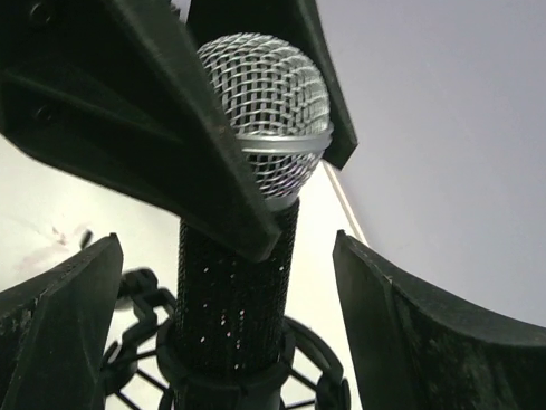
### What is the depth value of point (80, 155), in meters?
0.117

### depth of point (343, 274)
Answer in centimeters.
13.5

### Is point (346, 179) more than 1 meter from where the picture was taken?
no

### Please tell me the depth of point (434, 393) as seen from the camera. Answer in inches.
2.9

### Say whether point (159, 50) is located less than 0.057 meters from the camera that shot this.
no

